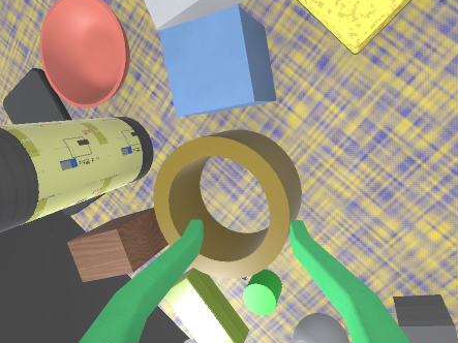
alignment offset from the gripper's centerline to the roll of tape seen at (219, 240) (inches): left by 0.9; down by 1.7
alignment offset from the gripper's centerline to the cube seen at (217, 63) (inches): left by 0.7; up by 3.7
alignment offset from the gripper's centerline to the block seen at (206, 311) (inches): left by 1.4; down by 4.3
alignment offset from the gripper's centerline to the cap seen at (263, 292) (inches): right by 0.5; down by 3.1
